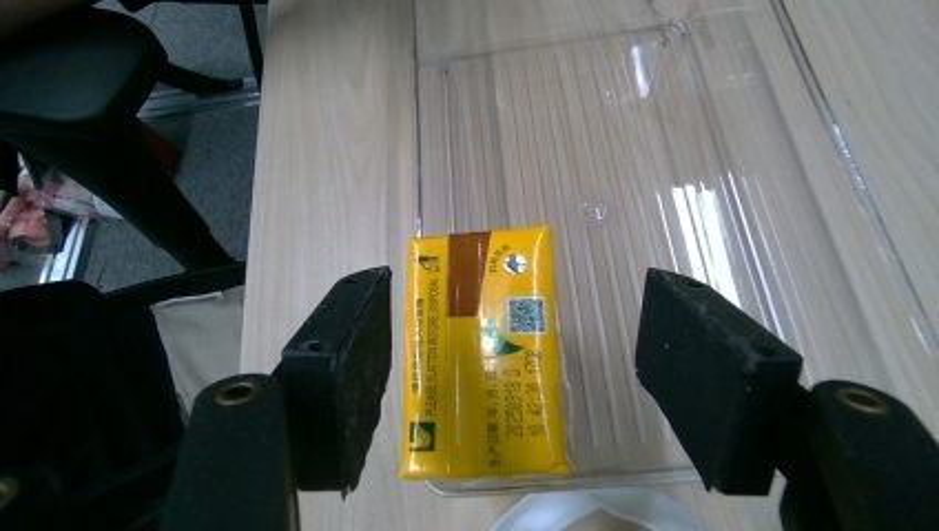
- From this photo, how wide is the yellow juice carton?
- 3.8 cm
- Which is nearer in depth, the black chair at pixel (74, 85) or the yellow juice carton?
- the yellow juice carton
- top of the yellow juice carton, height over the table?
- 11.3 cm
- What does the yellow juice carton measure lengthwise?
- 6.1 cm
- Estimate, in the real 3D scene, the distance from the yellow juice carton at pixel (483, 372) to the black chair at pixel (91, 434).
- 31.9 cm
